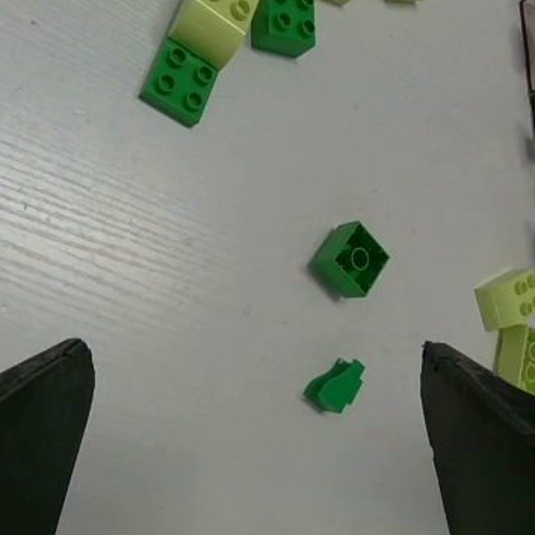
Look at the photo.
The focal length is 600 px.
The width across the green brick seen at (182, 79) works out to 0.03 m.
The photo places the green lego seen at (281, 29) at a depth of 0.32 m.
